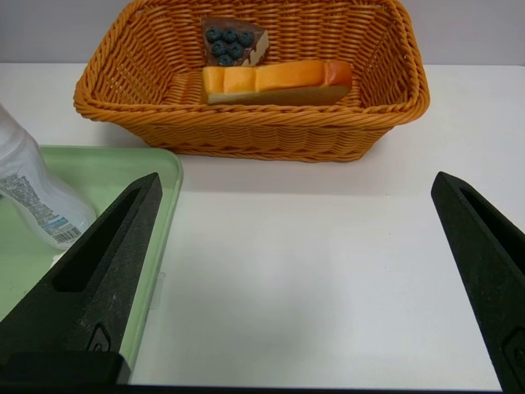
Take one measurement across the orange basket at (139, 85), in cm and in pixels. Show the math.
True size ≈ 29.6 cm
Edge pixels: (79, 80), (426, 80)
Size in pixels = 426 − 79 = 347 px
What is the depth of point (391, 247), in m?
0.30
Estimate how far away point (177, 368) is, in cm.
25.1
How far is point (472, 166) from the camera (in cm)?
34.9
